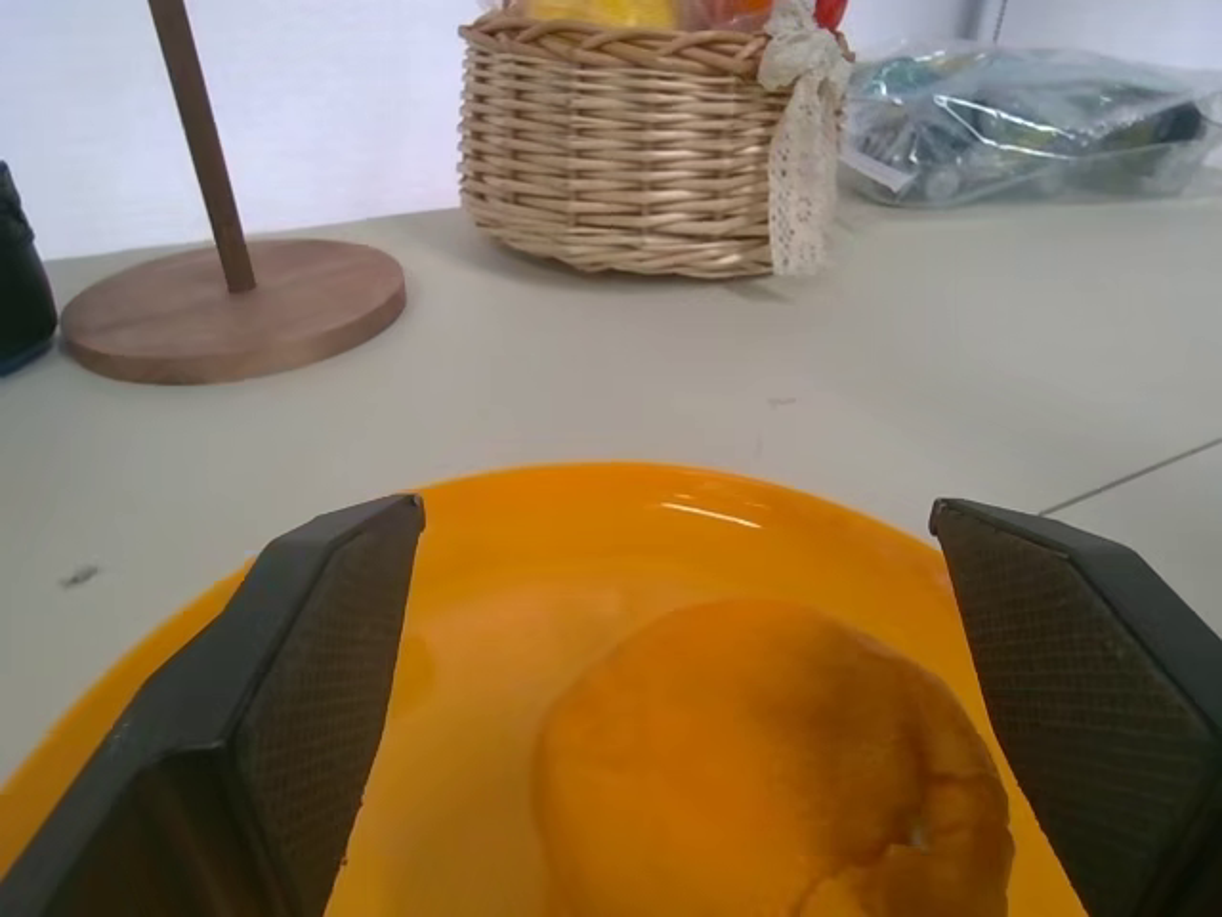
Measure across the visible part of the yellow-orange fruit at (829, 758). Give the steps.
Actual span ~ 6.3 cm
Endpoints: (535, 758), (990, 758)
Apparent span = 990 - 535 = 455 px
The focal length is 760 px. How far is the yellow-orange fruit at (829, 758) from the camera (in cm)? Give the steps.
Depth = focal length * actual span / apparent span = 760 * 6.3 / 455 = 10.5 cm
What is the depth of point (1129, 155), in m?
0.522
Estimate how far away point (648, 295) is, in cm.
36.0
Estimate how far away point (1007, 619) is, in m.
0.086
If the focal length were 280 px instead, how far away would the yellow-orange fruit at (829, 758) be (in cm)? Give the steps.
Depth = focal length * actual span / apparent span = 280 * 6.3 / 455 = 3.9 cm
